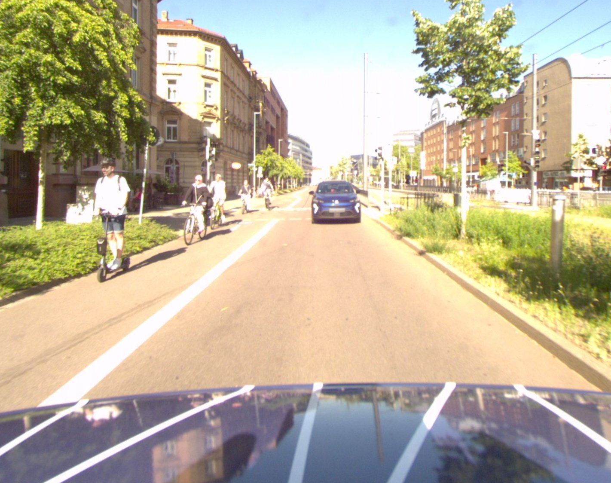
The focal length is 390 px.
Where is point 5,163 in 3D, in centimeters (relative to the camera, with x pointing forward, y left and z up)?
(1386, 1051, 279)

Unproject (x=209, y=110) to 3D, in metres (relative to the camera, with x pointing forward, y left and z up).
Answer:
(37.25, 9.37, 12.84)

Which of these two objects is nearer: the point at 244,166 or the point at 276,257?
the point at 276,257

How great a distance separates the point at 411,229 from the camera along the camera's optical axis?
31.9 feet

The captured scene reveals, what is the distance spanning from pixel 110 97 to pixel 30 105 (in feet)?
5.50

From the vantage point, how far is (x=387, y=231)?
463 inches

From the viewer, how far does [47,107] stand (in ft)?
26.2

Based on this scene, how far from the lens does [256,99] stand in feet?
174

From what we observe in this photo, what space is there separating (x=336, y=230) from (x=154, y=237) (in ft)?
18.1

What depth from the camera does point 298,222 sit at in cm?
1577

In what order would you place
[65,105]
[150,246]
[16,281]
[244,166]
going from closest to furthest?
[16,281], [65,105], [150,246], [244,166]

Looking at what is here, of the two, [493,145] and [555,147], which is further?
[493,145]

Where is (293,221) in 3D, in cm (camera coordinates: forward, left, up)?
(1622, 47, 88)

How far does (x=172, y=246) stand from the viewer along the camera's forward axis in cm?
1087

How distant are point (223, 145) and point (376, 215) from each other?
24774 mm

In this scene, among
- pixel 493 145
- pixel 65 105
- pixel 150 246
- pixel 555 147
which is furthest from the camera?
pixel 493 145

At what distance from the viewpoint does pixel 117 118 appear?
921 centimetres

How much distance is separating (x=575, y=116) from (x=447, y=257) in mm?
56286

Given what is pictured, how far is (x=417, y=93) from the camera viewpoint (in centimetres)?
864

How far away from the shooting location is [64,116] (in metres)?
7.98

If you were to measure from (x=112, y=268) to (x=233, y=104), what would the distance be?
40488mm

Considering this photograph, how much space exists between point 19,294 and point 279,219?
11671mm

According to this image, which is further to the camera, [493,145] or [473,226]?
[493,145]
